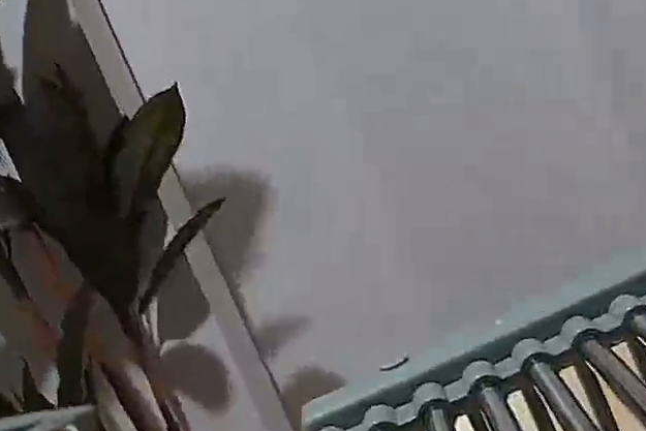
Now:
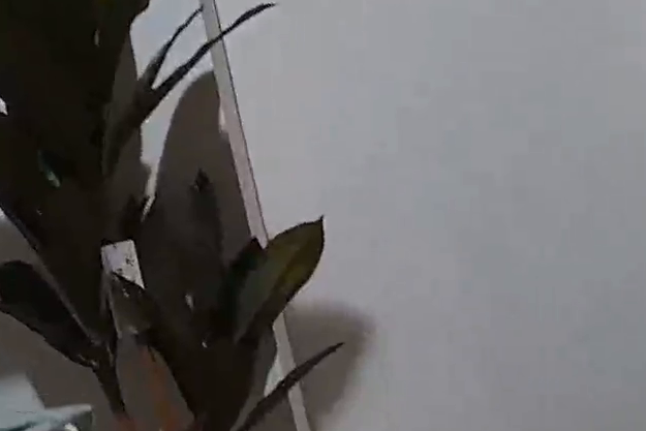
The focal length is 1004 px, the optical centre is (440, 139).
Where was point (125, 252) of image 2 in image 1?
out of view
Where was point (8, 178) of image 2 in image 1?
out of view
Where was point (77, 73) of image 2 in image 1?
out of view
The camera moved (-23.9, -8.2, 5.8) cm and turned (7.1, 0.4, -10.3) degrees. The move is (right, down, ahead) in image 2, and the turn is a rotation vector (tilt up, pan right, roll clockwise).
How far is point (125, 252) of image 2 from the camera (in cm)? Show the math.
Match in image 1: out of view, so can't triangulate
Depth ≈ 138.7 cm
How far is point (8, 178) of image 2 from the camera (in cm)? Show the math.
Match in image 1: out of view, so can't triangulate
Depth ≈ 129.6 cm
